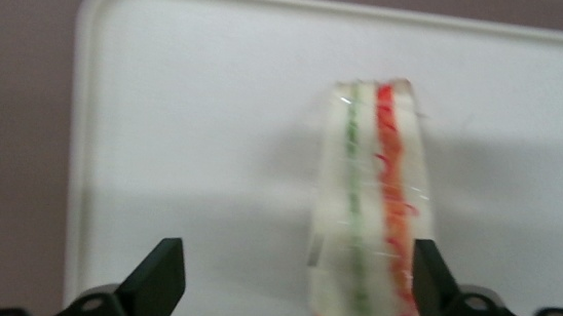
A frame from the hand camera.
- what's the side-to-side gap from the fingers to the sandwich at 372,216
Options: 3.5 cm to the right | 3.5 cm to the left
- 3.5 cm to the right
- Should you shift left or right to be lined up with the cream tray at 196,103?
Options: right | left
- left
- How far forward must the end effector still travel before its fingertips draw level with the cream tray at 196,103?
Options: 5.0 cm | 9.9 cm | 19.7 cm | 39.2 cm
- 9.9 cm
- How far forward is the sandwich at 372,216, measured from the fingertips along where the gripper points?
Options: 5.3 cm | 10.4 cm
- 5.3 cm
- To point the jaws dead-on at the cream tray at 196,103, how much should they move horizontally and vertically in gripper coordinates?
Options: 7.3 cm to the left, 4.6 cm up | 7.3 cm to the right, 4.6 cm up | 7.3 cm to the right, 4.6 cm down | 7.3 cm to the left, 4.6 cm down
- 7.3 cm to the left, 4.6 cm up
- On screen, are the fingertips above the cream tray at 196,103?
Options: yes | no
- no
